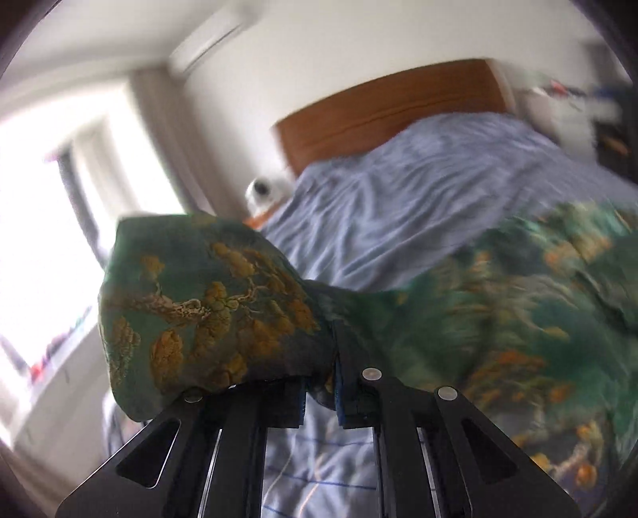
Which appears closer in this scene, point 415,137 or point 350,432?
point 350,432

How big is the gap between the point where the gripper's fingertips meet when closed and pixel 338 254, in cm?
43.0

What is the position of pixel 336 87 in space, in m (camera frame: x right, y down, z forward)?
(0.145, -1.322, 1.508)

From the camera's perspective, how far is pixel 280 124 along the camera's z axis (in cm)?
170.5

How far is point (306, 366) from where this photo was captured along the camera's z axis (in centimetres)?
8.2

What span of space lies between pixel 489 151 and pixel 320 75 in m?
1.351

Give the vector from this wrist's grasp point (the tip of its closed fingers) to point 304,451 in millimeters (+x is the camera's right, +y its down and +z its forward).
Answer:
(-13, 166, 77)

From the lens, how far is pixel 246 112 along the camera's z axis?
1.812 m

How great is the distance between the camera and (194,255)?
0.239 ft

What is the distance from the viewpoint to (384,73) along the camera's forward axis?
1342 millimetres

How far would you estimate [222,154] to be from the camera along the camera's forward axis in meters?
2.110

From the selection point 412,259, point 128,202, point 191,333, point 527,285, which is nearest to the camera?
point 191,333

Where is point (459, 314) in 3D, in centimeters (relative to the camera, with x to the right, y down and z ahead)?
(16.2, 5.8, 24.4)

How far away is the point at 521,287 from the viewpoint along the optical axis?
23.5 centimetres

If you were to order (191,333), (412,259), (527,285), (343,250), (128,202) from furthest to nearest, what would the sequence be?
(128,202) → (343,250) → (412,259) → (527,285) → (191,333)

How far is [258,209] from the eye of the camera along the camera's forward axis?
2.027m

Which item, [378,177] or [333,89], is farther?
[333,89]

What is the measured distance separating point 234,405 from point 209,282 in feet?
0.127

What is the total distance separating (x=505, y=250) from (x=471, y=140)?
105.7 centimetres

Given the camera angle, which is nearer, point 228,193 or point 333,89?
point 333,89

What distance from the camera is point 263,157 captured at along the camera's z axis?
6.588 ft

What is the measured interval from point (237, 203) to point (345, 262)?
2.076 metres

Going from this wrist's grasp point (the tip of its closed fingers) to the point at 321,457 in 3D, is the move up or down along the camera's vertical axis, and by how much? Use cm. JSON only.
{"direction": "down", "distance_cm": 15.8}

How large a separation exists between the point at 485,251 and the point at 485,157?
32.42 inches

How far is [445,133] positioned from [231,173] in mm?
1911

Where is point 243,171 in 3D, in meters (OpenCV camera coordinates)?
(-0.693, -0.871, 2.147)

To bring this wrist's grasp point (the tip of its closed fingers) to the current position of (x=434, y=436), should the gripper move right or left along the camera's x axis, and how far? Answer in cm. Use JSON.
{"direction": "right", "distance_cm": 3.4}
